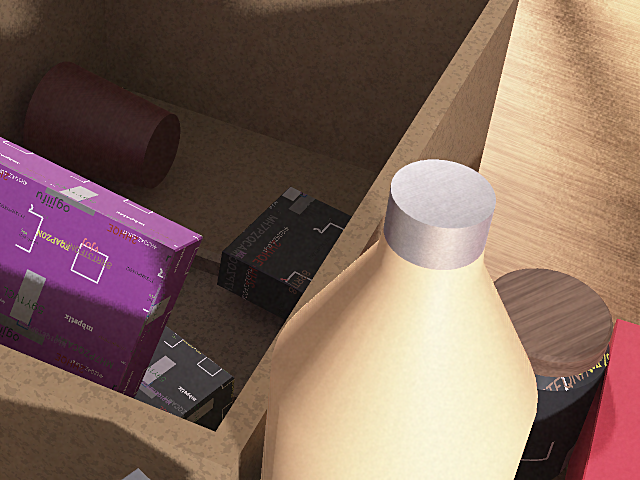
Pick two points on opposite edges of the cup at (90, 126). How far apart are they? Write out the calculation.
Physical span ≈ 10.0 cm
Edge pixels: (32, 97), (170, 166)
Apparent span = sqrt((170 - 32)^2 + (166 - 97)^2) = 154 px
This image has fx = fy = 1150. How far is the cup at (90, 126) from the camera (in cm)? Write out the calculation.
Depth = focal length * physical span / apparent span = 1150 * 10.0 / 154 = 74.7 cm
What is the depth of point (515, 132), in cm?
87.7
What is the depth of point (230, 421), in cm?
43.6
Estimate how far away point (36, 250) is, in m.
0.51
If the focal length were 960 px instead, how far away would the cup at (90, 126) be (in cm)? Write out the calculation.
Depth = focal length * physical span / apparent span = 960 * 10.0 / 154 = 62.3 cm
